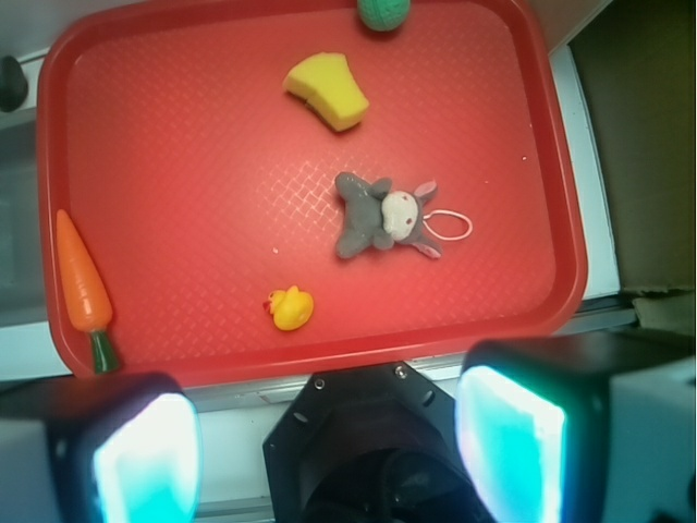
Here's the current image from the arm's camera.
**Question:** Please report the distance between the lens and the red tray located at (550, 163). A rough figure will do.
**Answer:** ~277 millimetres

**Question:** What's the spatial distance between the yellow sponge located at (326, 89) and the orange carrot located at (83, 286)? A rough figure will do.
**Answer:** ~225 millimetres

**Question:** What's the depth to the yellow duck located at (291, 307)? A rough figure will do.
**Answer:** ~251 millimetres

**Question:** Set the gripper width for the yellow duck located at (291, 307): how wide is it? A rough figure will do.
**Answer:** ~32 millimetres

